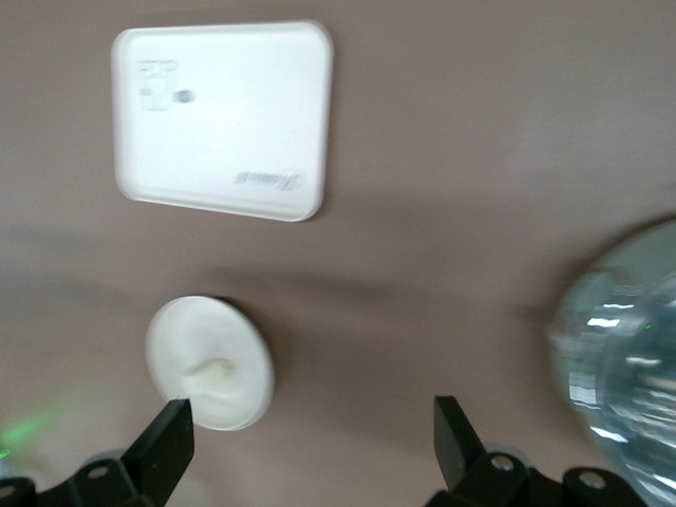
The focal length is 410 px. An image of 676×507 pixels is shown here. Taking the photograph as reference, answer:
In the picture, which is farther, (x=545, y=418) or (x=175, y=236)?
(x=175, y=236)

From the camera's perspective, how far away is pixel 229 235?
1.777 ft

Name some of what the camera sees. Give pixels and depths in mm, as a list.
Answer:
- plate (244,393): 577 mm

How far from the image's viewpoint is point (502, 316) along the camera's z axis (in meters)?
0.437

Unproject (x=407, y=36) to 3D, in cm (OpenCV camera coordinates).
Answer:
(6.8, -22.5, 41.7)

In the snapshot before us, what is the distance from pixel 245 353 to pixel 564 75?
0.492m

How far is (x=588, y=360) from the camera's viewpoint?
311mm

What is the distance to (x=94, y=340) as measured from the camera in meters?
0.681

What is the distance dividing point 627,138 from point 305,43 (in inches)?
13.21

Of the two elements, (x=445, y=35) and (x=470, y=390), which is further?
(x=470, y=390)

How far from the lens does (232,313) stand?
21.62 inches

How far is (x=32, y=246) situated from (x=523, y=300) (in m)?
0.767

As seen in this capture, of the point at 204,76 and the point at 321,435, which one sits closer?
the point at 204,76

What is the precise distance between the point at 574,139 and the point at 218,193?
408 mm

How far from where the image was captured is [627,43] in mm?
355

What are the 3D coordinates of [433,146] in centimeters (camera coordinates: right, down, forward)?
(9.8, -11.4, 42.9)

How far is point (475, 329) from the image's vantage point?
1.476 ft

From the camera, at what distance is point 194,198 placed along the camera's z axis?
544mm
